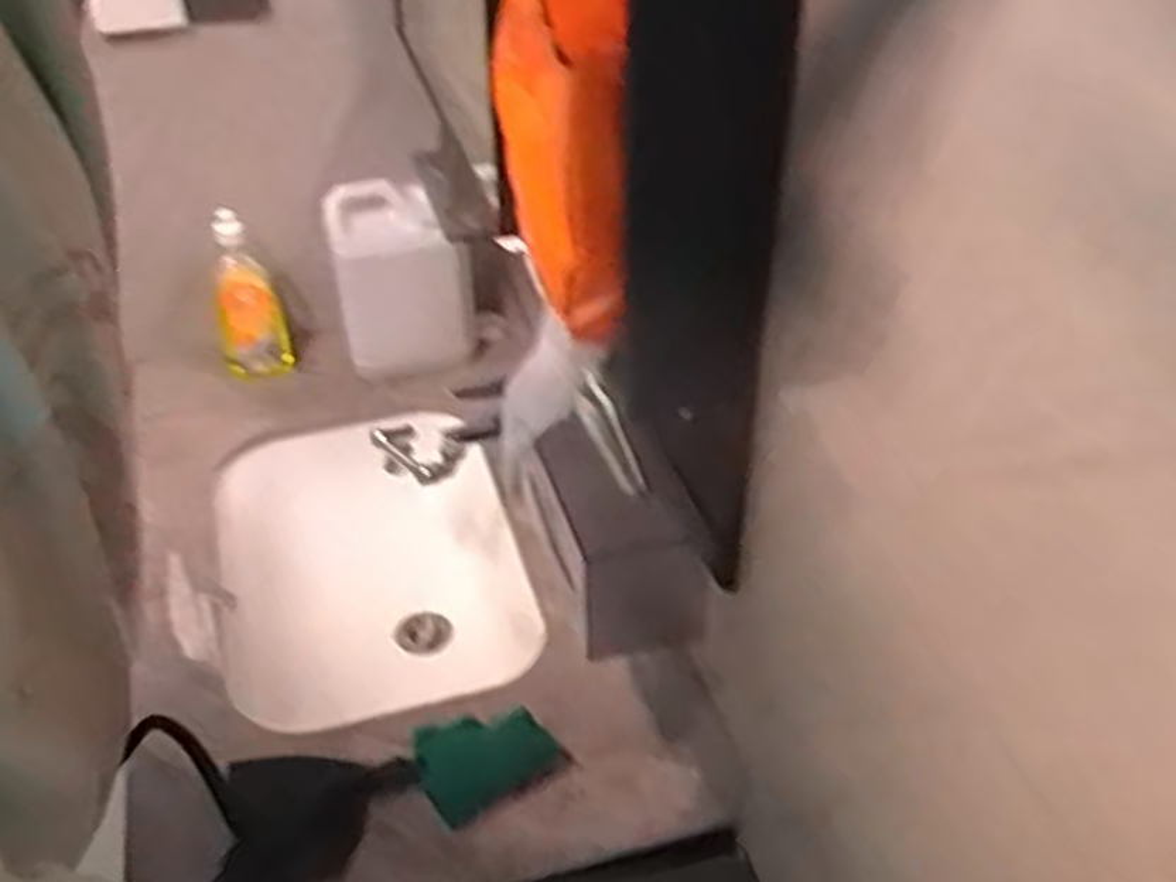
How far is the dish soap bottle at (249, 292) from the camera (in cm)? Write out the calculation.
Edge pixels: (225, 207), (264, 376)
Real size ≈ 20.3 cm
Size in the image = √((264 − 225)² + (376 − 207)²) = 173 px
Focal length ≈ 1080 px
Distance = focal length × real size / size in the image = 1080 × 20.3 / 173 = 126.7 cm
